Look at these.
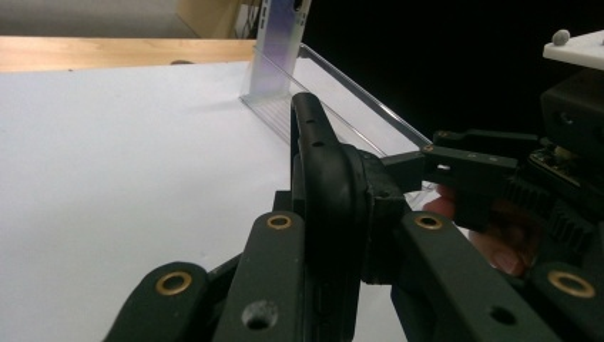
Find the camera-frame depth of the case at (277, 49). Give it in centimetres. 38.2
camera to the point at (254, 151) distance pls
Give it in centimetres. 34.1
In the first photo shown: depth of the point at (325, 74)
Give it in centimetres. 55.5
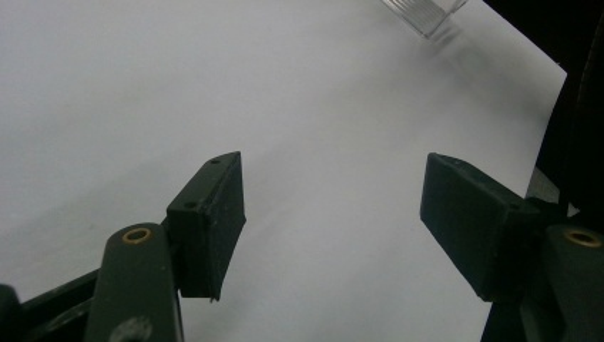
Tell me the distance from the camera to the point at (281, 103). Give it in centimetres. 21.2
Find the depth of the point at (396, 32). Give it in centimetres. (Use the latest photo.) 32.3
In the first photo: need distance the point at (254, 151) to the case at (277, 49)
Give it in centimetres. 13.8
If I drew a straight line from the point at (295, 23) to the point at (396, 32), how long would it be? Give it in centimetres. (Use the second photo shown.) 12.3
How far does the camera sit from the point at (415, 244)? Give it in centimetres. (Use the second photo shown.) 19.9
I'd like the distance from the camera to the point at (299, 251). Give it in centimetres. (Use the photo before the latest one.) 6.5
